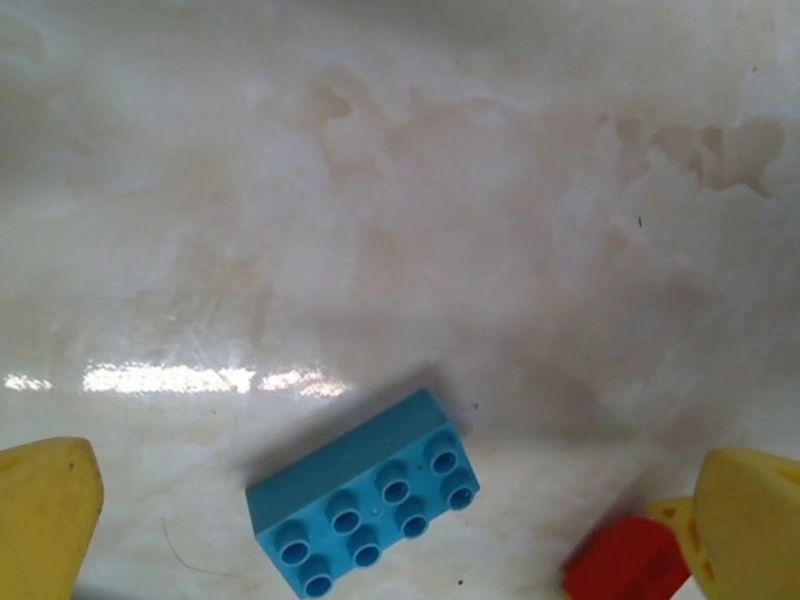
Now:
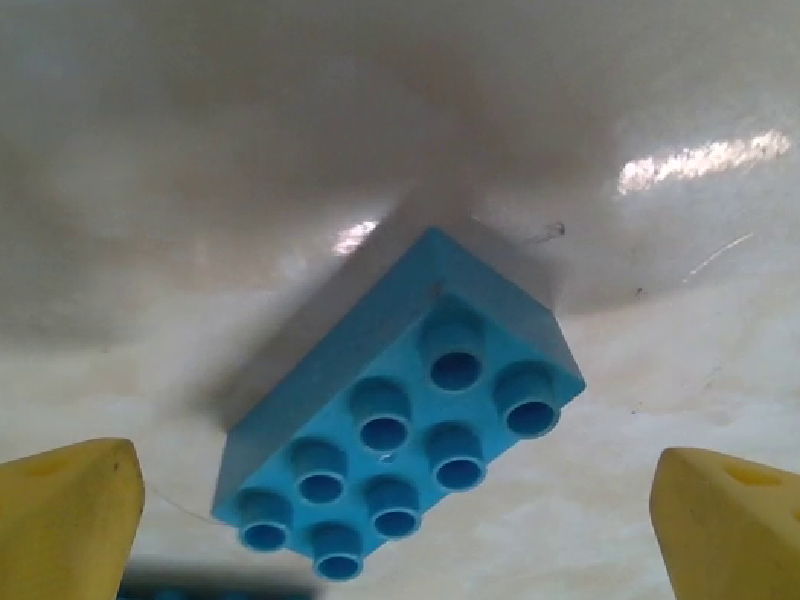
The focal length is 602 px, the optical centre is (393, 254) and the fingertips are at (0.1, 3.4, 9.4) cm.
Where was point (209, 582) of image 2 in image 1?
out of view
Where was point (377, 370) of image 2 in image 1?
[399, 456]
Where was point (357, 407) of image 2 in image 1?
[383, 475]
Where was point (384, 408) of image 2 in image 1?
[401, 477]
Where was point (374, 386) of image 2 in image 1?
[392, 465]
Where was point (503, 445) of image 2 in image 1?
[439, 511]
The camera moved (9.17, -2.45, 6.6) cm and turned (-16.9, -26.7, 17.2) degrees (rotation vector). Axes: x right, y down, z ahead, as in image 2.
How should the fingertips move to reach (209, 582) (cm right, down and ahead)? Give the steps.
In image 1: out of view, so can't triangulate
Depth by eye ≈ 15.0 cm
Right of the camera ≈ -4.7 cm
Down from the camera ≈ 8.3 cm
Offset = (right, down, depth) − fingertips = (-4.7, 8.3, 15.0) − (0.1, 3.4, 9.4) = (-4.8, 4.9, 5.6) cm
Between the fingers? no
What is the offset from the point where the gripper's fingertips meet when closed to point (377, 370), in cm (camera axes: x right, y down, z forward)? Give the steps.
In image 1: (399, 456)
Lens distortion: small
With the camera's turn undone = (399, 456) rotated by (16.9, 26.7, -17.2) degrees = (733, 228)
Parallax in x = 733 − 377 = 356 px
Pixels from centre = 733 − 393 = 340 px
Depth = (focal length × move right − pixels from centre × move ahead) / parallax = (602 × 9.17 − 340 × 6.6) / 356 = (5520.34 − 2244) / 356 = 3276.34 / 356 = 9.2 cm
Right of the camera = (x − centre x) × depth / focal length = (377 − 393) × 9.2 / 602 = -0.2 cm
Down from the camera = (y − centre y) × depth / focal length = (370 − 254) × 9.2 / 602 = 1.8 cm
Offset = (right, down, depth) − fingertips = (-0.2, 1.8, 9.2) − (0.1, 3.4, 9.4) = (-0.3, -1.6, -0.2) cm
Between the fingers? maybe
